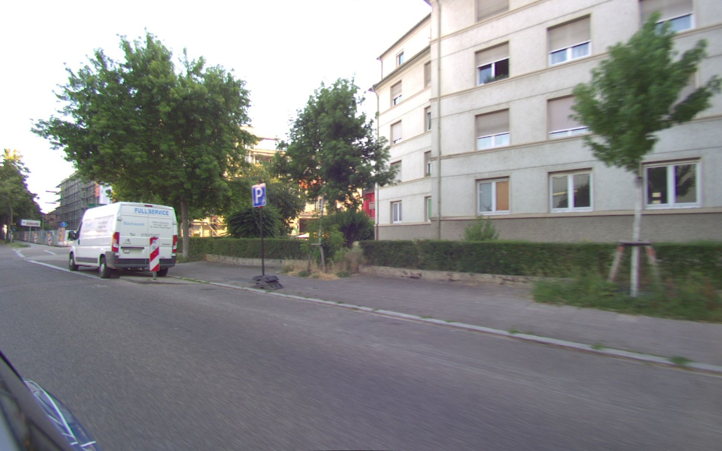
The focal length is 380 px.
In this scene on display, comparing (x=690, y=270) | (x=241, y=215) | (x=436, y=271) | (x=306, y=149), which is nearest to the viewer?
(x=690, y=270)

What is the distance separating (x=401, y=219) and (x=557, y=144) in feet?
46.7

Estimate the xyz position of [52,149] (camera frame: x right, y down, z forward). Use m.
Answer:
(-13.07, -3.14, 16.20)

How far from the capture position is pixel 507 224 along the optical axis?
16.8 m

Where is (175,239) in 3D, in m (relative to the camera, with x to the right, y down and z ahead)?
(-6.42, 0.52, 13.38)

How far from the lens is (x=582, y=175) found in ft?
59.1

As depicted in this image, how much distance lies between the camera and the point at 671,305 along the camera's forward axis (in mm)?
6667

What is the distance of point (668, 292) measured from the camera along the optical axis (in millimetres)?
6767

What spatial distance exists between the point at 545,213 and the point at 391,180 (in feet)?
25.2

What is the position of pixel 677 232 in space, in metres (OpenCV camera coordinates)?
(11.15, 0.27, 12.98)

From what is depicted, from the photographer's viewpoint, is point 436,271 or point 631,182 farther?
point 631,182

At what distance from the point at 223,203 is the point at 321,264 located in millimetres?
9708

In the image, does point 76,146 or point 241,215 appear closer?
point 76,146

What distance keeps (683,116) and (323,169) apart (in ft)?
29.5

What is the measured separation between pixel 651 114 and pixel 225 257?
1740cm

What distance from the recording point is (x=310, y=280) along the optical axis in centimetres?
1221

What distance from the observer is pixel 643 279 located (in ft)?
24.9

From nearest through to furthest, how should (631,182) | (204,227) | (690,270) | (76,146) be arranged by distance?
(690,270) < (631,182) < (76,146) < (204,227)

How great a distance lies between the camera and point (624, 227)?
13958 millimetres

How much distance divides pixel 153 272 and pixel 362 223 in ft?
28.1

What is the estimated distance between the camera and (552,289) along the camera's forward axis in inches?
320

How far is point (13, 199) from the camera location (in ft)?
205
